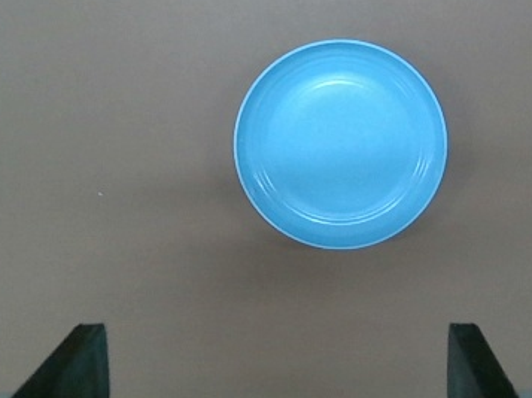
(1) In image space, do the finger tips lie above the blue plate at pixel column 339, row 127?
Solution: Nope
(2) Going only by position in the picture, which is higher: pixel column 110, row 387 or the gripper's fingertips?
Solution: The gripper's fingertips
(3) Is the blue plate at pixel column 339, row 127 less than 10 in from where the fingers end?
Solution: Nope
